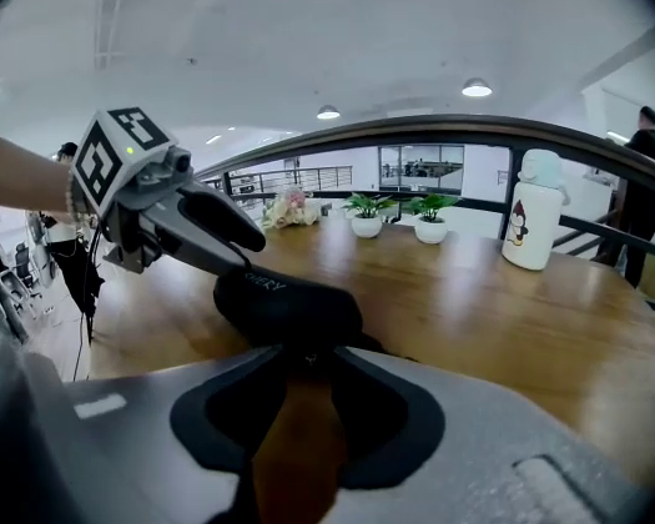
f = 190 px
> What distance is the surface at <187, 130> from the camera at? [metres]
~2.722 metres
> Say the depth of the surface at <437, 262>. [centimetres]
~27.7 centimetres
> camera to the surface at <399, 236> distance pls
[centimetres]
~38.3 centimetres
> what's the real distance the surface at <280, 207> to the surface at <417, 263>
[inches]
~14.1 inches
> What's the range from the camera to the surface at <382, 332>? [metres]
~0.168 metres
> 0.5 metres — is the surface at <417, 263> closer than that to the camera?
yep
